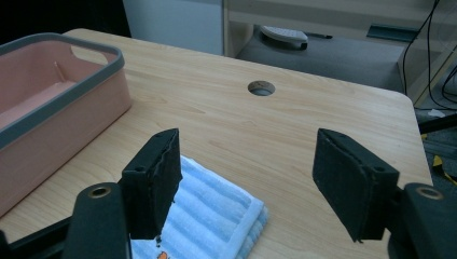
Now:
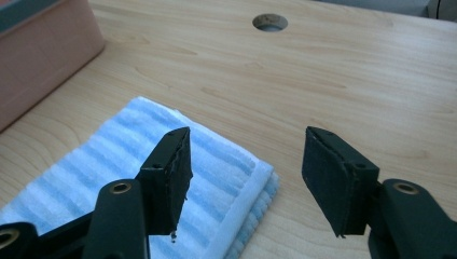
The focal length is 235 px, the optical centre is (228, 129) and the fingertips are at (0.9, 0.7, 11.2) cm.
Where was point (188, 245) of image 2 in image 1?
out of view
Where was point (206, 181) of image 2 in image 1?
[215, 213]
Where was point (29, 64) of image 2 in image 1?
[82, 121]
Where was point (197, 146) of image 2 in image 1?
[209, 187]
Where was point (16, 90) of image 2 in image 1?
[70, 141]
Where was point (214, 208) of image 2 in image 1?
[222, 233]
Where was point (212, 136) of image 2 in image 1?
[220, 179]
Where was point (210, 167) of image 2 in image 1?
[219, 203]
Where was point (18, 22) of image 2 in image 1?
[82, 94]
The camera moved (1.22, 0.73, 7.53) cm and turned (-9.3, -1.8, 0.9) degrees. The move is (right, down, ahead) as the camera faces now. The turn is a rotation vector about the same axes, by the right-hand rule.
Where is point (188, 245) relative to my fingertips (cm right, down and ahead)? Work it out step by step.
Match in image 1: out of view, so can't triangulate
Depth: about 14.7 cm
Right of the camera = (x - centre x) * depth / focal length = (188 - 228) * 14.7 / 235 = -2.5 cm
Down from the camera = (y - centre y) * depth / focal length = (245 - 129) * 14.7 / 235 = 7.3 cm
From the fingertips = (right, down, depth) - fingertips = (-2.5, 7.3, 14.7) - (0.9, 0.7, 11.2) = (-3.4, 6.6, 3.5) cm
Would closing now pinch that exact spot? no
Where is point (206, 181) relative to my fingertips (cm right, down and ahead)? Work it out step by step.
Match in image 1: (215, 213)
Lens distortion: small
Without the rotation = (215, 213) rotated by (9.3, 1.8, -0.9) degrees = (224, 172)
Parallax in x = 224 - 206 = 18 px
Pixels from centre = 224 - 228 = -4 px
Depth = (focal length * move right - pixels from centre * move ahead) / parallax = (235 * 1.22 - (-4) * 7.53) / 18 = (286.7 - (-30.12)) / 18 = 316.82 / 18 = 17.6 cm
Right of the camera = (x - centre x) * depth / focal length = (206 - 228) * 17.6 / 235 = -1.6 cm
Down from the camera = (y - centre y) * depth / focal length = (181 - 129) * 17.6 / 235 = 3.9 cm
From the fingertips = (right, down, depth) - fingertips = (-1.6, 3.9, 17.6) - (0.9, 0.7, 11.2) = (-2.5, 3.2, 6.4) cm
Would closing now pinch that exact spot? no
